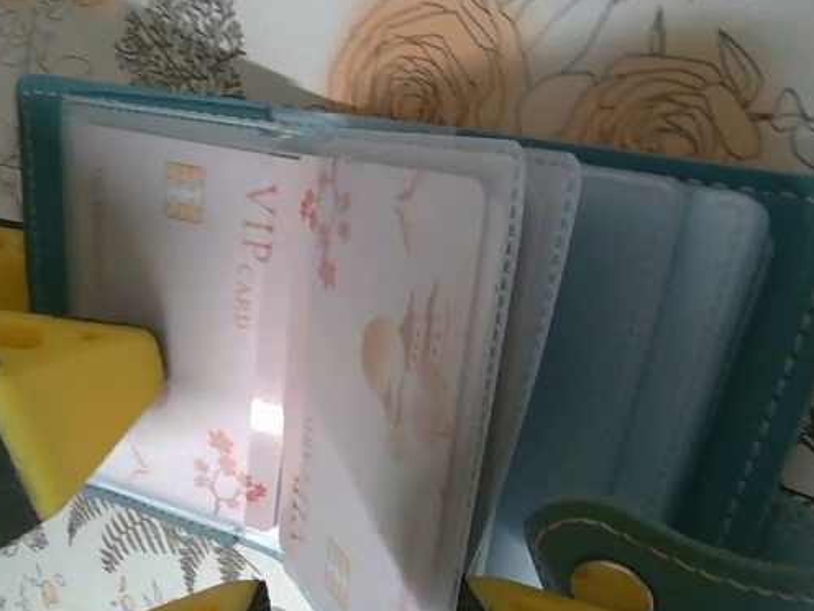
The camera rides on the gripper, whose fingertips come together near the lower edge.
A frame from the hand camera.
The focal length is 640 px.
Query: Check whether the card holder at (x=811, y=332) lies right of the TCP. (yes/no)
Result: Yes.
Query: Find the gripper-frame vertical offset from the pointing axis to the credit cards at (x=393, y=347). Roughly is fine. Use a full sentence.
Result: The up/down offset of the credit cards at (x=393, y=347) from the tool axis, in gripper coordinates, is 3 centimetres up.
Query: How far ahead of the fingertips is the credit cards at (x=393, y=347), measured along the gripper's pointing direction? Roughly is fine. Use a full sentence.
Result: The remaining forward travel before the fingers are even with the credit cards at (x=393, y=347) is 2 centimetres.
